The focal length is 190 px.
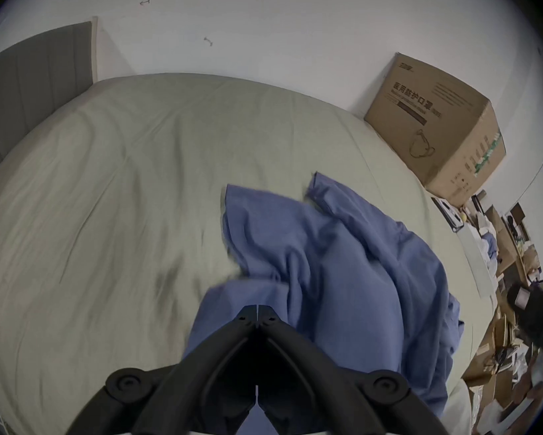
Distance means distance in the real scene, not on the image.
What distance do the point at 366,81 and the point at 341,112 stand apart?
294 millimetres

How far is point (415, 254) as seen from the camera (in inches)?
10.31

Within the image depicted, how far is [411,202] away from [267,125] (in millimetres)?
438

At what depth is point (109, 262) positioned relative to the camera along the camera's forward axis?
0.14 metres

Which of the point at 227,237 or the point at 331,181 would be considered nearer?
the point at 227,237

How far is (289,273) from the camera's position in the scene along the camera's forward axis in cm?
18.1

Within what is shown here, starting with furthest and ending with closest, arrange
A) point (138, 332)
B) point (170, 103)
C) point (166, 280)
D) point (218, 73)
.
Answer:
point (218, 73), point (170, 103), point (166, 280), point (138, 332)

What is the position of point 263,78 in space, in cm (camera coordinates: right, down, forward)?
(-2.6, -67.9, 75.8)

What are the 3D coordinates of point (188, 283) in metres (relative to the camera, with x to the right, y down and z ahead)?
(-0.078, 0.062, 0.159)

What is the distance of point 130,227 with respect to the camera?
171 millimetres

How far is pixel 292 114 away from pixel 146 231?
1.743 feet

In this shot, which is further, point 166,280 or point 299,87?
point 299,87

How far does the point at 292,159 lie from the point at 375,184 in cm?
22.3

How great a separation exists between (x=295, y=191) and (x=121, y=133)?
347 millimetres

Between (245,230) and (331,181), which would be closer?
(245,230)

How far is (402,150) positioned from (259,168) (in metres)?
0.81

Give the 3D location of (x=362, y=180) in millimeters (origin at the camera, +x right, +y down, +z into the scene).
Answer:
(209, -87, 398)

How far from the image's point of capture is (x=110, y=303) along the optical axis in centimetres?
11.9

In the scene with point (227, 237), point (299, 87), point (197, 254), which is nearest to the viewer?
point (197, 254)

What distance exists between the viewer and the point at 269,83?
0.79 metres

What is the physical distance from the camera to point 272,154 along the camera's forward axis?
33.9 cm

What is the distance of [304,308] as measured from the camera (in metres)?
0.16

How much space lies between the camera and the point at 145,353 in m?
0.11
